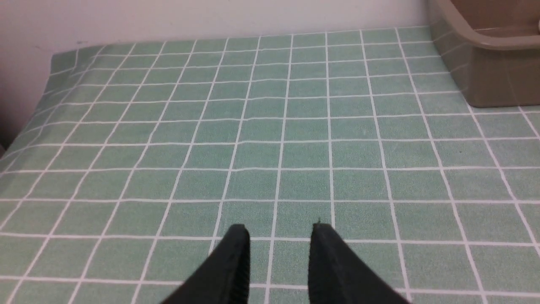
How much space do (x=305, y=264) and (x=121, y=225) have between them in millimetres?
160

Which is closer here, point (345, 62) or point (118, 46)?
point (345, 62)

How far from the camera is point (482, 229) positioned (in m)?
0.29

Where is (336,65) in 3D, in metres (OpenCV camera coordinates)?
(0.083, -0.116, 0.485)

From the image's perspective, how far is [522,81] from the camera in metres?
0.36

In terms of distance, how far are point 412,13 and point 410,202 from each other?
33.6 cm

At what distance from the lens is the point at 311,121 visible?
406mm

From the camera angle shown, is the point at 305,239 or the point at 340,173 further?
the point at 340,173

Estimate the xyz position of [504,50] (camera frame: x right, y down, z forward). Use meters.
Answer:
(0.204, -0.093, 0.335)

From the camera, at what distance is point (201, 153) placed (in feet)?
1.26

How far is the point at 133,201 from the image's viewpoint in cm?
34.6

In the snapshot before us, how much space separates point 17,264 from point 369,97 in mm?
370

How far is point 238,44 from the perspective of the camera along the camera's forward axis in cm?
55.2

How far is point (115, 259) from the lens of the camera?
0.990 feet

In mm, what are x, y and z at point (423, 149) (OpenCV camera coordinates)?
(143, -7, 358)

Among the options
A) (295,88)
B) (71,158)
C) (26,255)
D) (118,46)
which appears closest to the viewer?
(26,255)

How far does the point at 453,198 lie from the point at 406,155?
59mm

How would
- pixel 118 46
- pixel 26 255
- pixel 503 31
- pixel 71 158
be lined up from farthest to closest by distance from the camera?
pixel 118 46 > pixel 503 31 > pixel 71 158 > pixel 26 255

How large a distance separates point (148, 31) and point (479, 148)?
0.48 m

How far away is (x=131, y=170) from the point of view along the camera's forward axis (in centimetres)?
37.6

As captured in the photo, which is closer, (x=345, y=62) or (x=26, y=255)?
(x=26, y=255)

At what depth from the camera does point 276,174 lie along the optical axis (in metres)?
0.35

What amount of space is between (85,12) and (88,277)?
43.4cm
